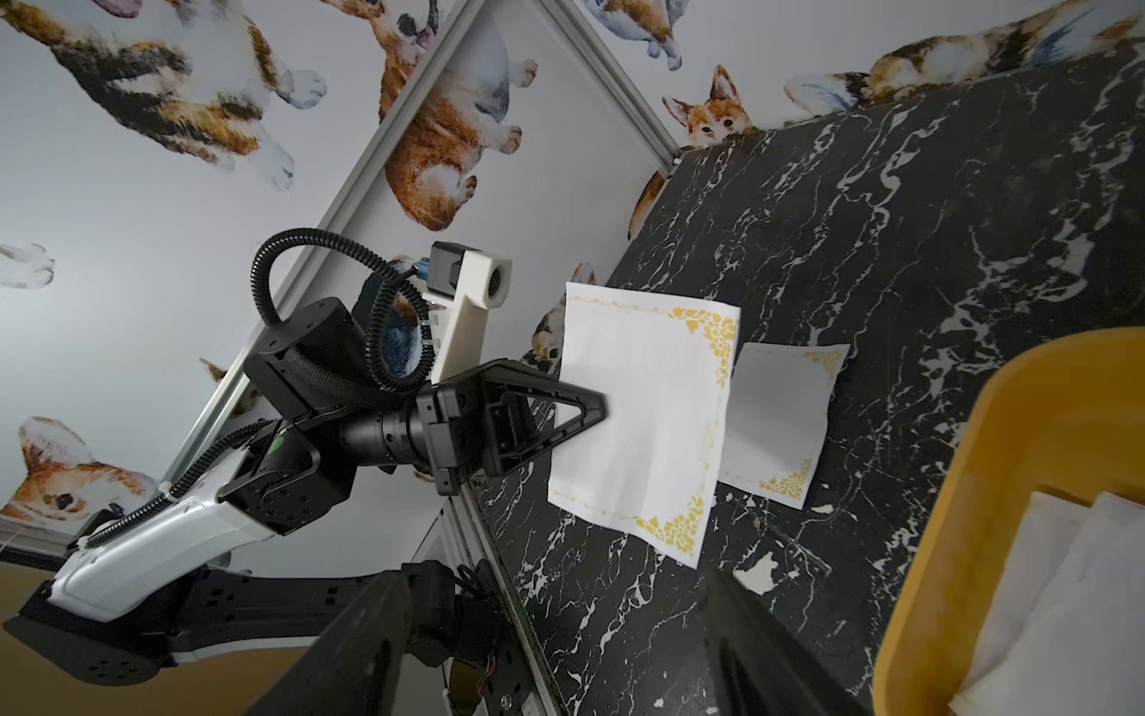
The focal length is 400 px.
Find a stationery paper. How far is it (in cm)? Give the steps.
Location: (650, 346)
Edge pixels: (622, 531), (654, 293)
Size in pixels = √((654 - 622)² + (531 - 293)²) = 240 px
True size ≈ 13.6 cm
Distance from the camera = focal length × true size / size in pixels = 400 × 13.6 / 240 = 22.7 cm
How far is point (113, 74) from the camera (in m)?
0.483
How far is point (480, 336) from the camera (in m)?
0.258
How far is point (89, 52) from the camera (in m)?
0.471
